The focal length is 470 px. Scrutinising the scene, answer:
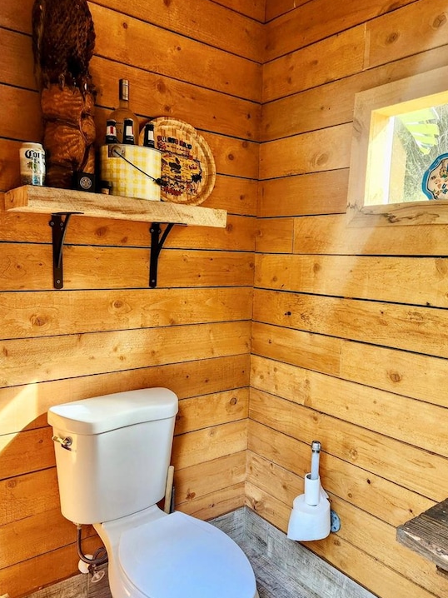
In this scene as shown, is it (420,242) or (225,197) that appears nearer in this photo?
(420,242)

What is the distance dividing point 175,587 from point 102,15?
65.0 inches

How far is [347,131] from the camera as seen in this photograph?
158 cm

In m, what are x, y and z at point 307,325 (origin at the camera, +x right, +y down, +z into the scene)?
(0.31, 0.10, 1.73)

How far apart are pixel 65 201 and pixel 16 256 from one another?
0.28 metres

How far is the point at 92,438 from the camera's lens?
1353 mm

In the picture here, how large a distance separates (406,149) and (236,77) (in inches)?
29.1

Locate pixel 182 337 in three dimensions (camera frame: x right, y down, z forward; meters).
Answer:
(-0.16, 0.15, 1.77)

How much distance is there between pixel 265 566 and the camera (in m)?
1.87

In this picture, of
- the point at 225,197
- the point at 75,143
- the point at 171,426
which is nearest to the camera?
the point at 75,143

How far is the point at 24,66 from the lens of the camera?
53.2 inches

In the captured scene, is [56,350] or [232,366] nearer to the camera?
[56,350]

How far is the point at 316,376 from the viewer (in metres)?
1.71

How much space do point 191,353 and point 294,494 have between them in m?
0.69

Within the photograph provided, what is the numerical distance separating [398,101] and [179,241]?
0.84 metres

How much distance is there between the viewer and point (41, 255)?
142 cm

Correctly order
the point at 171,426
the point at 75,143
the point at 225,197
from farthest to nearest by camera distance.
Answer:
the point at 225,197 → the point at 171,426 → the point at 75,143

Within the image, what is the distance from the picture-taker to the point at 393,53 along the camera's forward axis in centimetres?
144

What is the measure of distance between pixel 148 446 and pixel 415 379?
86cm

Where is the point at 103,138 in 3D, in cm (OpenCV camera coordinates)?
(-38, -50, 149)

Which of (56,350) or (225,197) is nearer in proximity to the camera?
(56,350)

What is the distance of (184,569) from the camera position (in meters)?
1.22

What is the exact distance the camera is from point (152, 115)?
1624 mm
